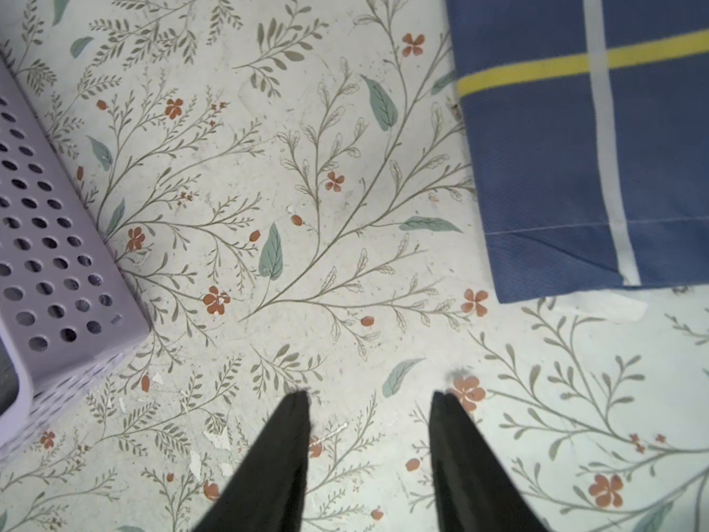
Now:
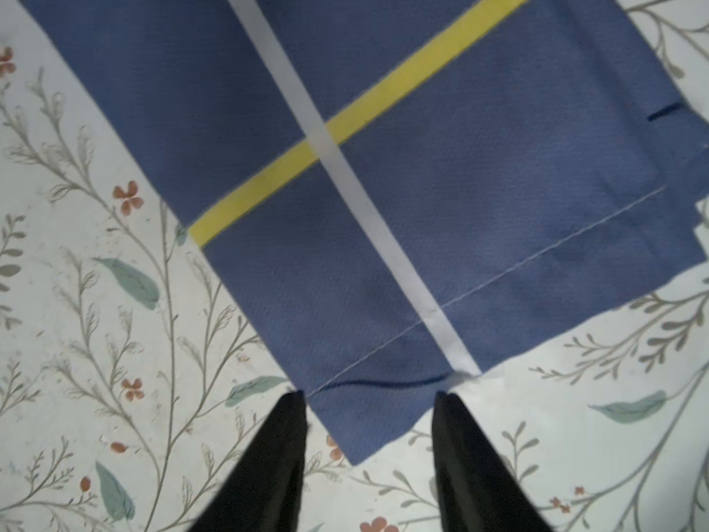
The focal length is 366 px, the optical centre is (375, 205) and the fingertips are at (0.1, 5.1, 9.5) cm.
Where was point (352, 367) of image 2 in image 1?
[539, 229]
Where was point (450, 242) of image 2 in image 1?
[659, 177]
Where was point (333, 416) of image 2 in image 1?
[509, 256]
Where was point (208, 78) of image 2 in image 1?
out of view
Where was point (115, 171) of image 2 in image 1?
[415, 22]
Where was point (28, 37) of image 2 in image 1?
out of view
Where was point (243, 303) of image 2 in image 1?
[477, 146]
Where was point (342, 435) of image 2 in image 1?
[509, 273]
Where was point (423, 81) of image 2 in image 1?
[698, 53]
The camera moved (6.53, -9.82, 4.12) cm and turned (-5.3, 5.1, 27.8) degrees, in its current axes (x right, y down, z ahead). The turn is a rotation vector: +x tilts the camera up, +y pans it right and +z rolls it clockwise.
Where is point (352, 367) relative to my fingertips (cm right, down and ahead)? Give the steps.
Match in image 1: (539, 229)
Lens distortion: small
With the camera's turn undone = (539, 229) rotated by (5.3, -5.1, -27.8) degrees = (488, 127)
Shift in y = 127 - 367 = -240 px
Pixels from centre = 127 - 205 = -78 px
Depth = (focal length × move down - pixels from centre × move ahead) / shift = (366 × (-9.82) - (-78) × 4.12) / (-240) = (-3594.12 - (-321.36)) / (-240) = -3272.76 / (-240) = 13.6 cm
Right of the camera ≈ -0.8 cm
Down from the camera ≈ 5.6 cm
Offset = (right, down, depth) - fingertips = (-0.8, 5.6, 13.6) - (0.1, 5.1, 9.5) = (-0.9, 0.5, 4.1) cm
Would closing now pinch that exact spot? no
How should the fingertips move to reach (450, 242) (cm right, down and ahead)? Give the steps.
Match in image 1: (659, 177)
Lens distortion: small
With the camera's turn undone = (659, 177) rotated by (5.3, -5.1, -27.8) degrees = (567, 28)
Shift in y = 28 - 242 = -214 px
Pixels from centre = 28 - 205 = -177 px
Depth = (focal length × move down - pixels from centre × move ahead) / shift = (366 × (-9.82) - (-177) × 4.12) / (-214) = (-3594.12 - (-729.24)) / (-214) = -2864.88 / (-214) = 13.4 cm
Right of the camera = (x - centre x) × depth / focal length = (450 - 375) × 13.4 / 366 = 2.7 cm
Down from the camera = (y - centre y) × depth / focal length = (242 - 205) × 13.4 / 366 = 1.4 cm
Offset = (right, down, depth) - fingertips = (2.7, 1.4, 13.4) - (0.1, 5.1, 9.5) = (2.6, -3.7, 3.9) cm
Would closing now pinch that exact spot? no
